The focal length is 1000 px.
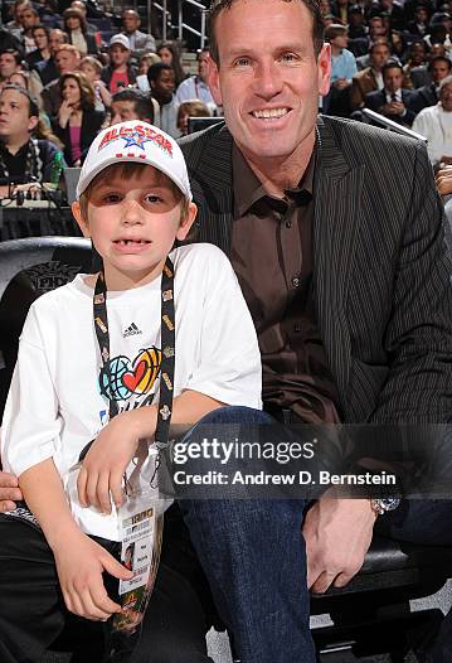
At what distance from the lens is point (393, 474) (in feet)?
5.56

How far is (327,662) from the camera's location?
1989mm

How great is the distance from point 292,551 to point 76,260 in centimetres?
80

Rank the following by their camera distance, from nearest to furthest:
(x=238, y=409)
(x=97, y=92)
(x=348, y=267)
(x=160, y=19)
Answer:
(x=238, y=409) < (x=348, y=267) < (x=97, y=92) < (x=160, y=19)

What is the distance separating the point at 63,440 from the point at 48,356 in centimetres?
14

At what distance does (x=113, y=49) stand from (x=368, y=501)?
7450 millimetres

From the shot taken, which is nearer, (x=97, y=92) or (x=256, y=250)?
(x=256, y=250)

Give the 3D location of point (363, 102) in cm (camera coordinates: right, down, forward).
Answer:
(120, -200, 877)

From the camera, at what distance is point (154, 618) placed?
1.45 meters

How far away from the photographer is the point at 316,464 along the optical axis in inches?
63.7

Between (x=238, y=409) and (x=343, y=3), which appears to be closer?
(x=238, y=409)

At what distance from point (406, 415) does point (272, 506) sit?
401mm

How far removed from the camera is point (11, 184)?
179 inches

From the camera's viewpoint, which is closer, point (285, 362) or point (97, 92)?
point (285, 362)

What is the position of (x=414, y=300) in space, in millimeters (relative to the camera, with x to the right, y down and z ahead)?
(338, -55, 1795)

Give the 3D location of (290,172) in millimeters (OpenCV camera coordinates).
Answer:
(117, -291, 1833)

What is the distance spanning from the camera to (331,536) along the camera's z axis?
1560 mm

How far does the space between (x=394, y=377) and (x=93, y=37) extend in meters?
8.57

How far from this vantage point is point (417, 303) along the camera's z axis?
179cm

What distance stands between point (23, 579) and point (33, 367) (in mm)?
323

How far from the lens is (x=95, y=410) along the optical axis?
1.57 m

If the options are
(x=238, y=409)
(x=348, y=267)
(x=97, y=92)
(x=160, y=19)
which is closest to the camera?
(x=238, y=409)

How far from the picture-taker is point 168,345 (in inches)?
60.5
